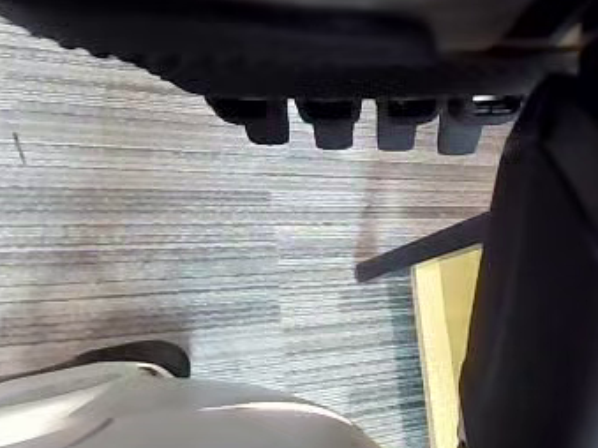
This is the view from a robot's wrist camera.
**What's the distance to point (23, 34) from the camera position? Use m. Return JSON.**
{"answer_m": 0.557}

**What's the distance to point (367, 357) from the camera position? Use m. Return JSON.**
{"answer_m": 0.617}

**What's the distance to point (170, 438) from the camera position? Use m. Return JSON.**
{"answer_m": 0.104}

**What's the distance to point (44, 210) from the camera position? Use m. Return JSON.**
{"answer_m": 0.549}

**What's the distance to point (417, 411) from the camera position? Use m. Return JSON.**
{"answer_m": 0.625}

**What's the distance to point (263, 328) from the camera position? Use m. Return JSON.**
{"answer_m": 0.590}

